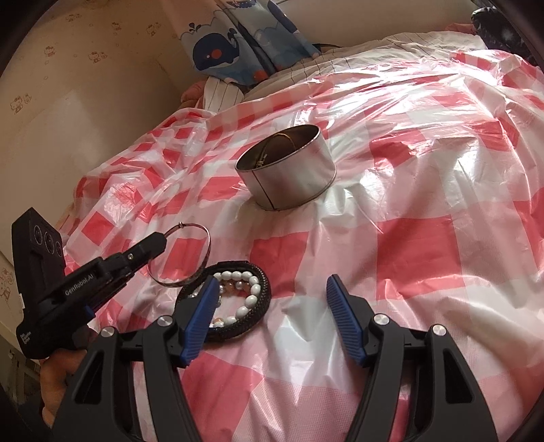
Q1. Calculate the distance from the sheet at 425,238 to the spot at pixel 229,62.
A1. Looks like 104.9 cm.

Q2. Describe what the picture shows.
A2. A black gripper reaches over a shiny red-and-white checked covering that holds a silver round container, a thin curved loop, a black ring and a string of pale beads.

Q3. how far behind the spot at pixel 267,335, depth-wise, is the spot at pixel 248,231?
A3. Roughly 8.2 cm.

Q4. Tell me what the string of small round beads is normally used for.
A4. It is normally worn as jewellery.

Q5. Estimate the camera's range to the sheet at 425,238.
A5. The camera is 10.4 cm from the sheet at 425,238.

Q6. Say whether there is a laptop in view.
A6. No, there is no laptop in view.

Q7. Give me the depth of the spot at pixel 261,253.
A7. Approximately 17.3 cm.

